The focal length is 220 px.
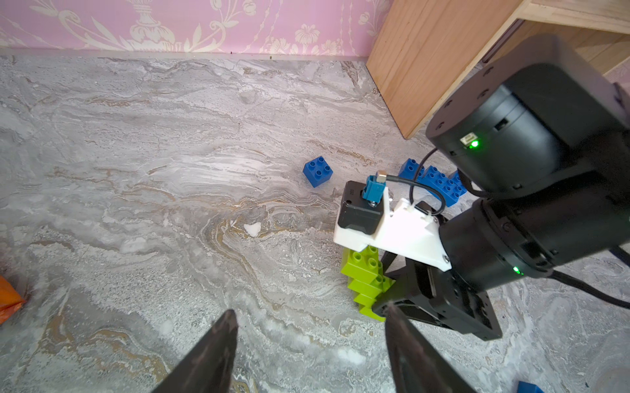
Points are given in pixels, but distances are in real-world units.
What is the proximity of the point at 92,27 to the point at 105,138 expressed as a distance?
200 mm

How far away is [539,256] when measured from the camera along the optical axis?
5.60 inches

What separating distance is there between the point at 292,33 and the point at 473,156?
448mm

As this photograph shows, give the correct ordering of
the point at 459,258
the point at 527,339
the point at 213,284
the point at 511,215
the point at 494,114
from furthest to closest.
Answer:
the point at 527,339, the point at 213,284, the point at 459,258, the point at 511,215, the point at 494,114

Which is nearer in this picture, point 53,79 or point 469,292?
point 469,292

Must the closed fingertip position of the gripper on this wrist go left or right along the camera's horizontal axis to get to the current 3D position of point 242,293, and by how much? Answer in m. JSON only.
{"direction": "left", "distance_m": 0.079}

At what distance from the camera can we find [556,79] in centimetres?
9.9

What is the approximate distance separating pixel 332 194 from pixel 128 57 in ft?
1.290

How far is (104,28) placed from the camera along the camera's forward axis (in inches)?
13.94

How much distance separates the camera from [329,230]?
0.309 metres

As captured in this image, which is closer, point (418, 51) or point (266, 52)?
point (418, 51)

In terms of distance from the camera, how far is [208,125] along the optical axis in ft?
1.110

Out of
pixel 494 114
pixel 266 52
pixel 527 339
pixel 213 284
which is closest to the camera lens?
pixel 494 114

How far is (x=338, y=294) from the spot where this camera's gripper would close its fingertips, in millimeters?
193

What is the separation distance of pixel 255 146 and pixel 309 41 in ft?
0.932

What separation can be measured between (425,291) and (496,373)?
22.2cm

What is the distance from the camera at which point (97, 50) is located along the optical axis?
1.213ft

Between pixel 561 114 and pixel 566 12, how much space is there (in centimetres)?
30.5

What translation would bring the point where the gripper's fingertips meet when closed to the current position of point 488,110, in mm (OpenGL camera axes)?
(91, 90, -19)

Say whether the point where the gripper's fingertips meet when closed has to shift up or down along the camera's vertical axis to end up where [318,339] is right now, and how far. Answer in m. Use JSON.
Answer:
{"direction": "down", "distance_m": 0.104}

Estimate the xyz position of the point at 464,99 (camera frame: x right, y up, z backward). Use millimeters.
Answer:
(93, 53, -134)

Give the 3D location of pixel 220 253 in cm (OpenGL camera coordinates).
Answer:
(-11.0, -6.8, -26.4)

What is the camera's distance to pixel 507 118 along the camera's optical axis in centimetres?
11.3

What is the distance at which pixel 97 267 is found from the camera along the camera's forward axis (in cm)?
23.1

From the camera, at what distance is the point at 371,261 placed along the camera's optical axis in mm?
222

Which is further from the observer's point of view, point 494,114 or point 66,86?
point 66,86

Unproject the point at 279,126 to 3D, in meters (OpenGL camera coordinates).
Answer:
(-0.056, 0.103, -0.369)
